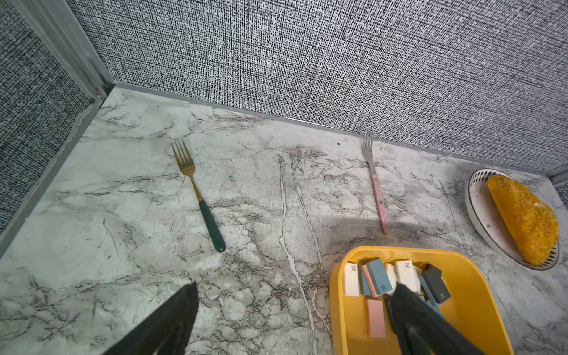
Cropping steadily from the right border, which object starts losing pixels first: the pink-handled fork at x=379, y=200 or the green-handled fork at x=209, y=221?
the pink-handled fork

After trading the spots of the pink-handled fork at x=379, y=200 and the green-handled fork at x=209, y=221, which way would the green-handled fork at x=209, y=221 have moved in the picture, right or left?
right

